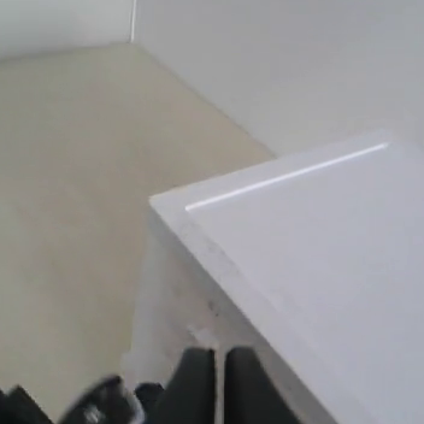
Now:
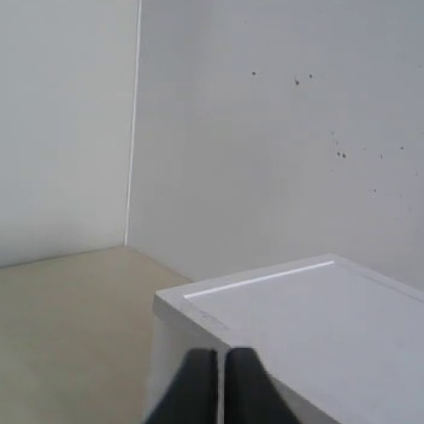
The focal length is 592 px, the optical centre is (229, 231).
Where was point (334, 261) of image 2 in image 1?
[386, 146]
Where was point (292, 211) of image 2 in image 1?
[337, 38]
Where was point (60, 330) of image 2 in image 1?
[50, 160]
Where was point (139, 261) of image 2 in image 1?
[146, 68]
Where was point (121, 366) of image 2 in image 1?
[117, 214]
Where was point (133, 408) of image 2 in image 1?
[127, 272]
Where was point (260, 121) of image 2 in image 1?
out of view
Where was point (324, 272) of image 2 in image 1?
[372, 164]
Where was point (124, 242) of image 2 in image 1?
[131, 39]
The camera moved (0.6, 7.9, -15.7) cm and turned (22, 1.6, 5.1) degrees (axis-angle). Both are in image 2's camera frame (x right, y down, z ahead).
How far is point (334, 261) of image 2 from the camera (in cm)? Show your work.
Match in image 1: (386, 146)
Lens distortion: small
With the camera's turn undone = (386, 146) rotated by (-22, -1.6, -5.1) degrees = (373, 363)
Shift in y = 363 - 261 = 102 px
Pixels from centre = 363 - 231 = 132 px
Depth = (focal length * move down - pixels from centre * move ahead) / shift = (592 * 7.9 - 132 * (-15.7)) / 102 = (4676.8 - (-2072.4)) / 102 = 6749.2 / 102 = 66.2 cm
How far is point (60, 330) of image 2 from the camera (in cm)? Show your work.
Match in image 1: (50, 160)
Lens distortion: small
With the camera's turn undone = (50, 160) rotated by (-22, -1.6, -5.1) degrees = (30, 410)
Shift in y = 410 - 330 = 80 px
Pixels from centre = 410 - 231 = 179 px
Depth = (focal length * move down - pixels from centre * move ahead) / shift = (592 * 7.9 - 179 * (-15.7)) / 80 = (4676.8 - (-2810.3)) / 80 = 7487.1 / 80 = 93.6 cm
